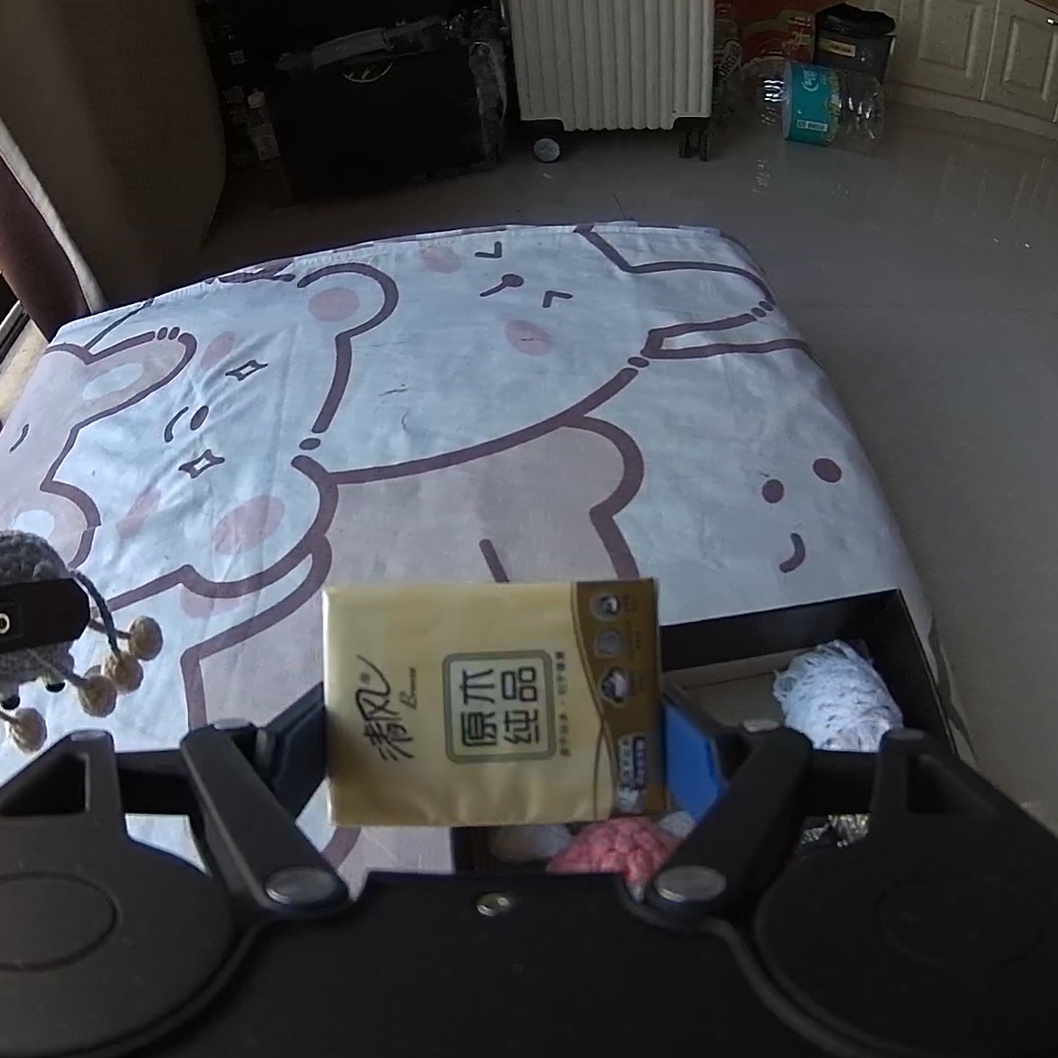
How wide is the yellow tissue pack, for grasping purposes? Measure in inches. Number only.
2.4
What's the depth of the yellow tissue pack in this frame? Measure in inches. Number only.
4.7
